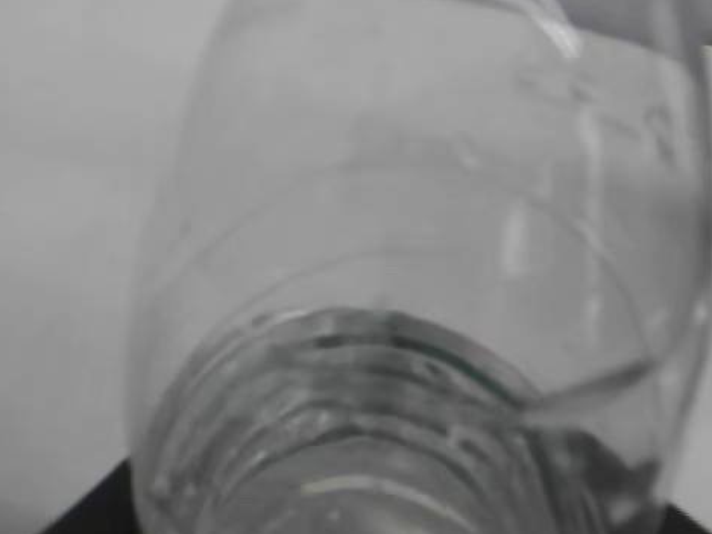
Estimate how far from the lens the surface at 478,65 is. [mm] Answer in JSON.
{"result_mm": 450}

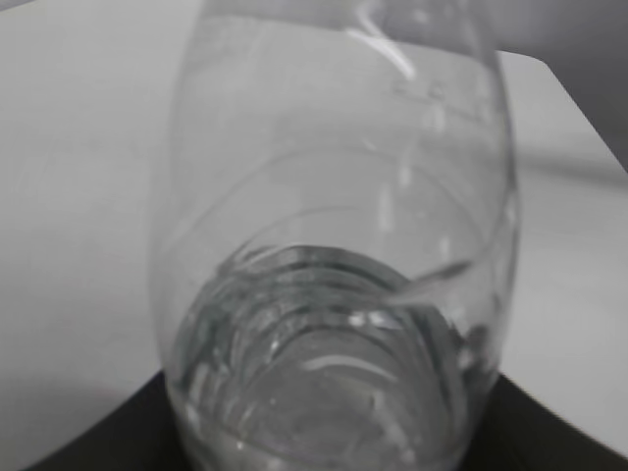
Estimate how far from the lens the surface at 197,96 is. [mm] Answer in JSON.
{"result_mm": 374}

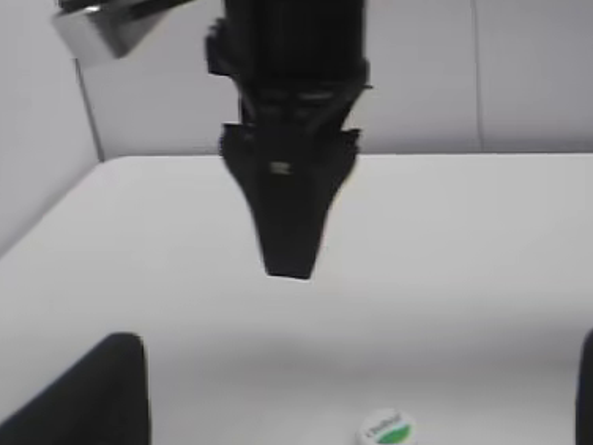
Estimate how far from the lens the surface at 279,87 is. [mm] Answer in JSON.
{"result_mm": 298}

